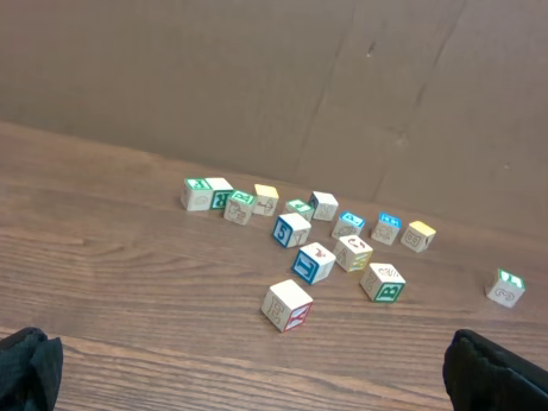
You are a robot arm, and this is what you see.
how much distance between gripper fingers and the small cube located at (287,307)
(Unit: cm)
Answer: 24.8
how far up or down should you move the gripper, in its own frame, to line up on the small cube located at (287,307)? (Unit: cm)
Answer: 14.7 down
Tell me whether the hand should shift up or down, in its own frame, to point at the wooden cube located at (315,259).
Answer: down
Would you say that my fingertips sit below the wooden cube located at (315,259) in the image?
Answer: yes
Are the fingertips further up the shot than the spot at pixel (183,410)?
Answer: yes
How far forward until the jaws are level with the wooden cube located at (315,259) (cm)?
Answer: 27.5
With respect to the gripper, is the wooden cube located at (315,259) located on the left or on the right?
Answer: right
